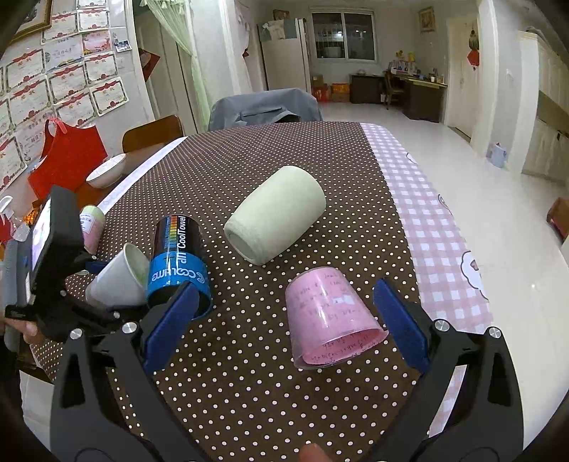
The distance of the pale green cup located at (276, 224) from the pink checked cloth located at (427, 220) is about 213 mm.
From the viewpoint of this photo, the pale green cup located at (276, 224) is 216 mm away.
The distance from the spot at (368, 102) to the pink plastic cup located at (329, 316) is 4732 mm.
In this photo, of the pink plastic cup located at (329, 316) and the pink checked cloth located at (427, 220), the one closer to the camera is the pink plastic cup.
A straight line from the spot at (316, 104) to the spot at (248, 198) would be 764 mm long.
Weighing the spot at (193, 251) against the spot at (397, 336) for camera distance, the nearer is the spot at (397, 336).
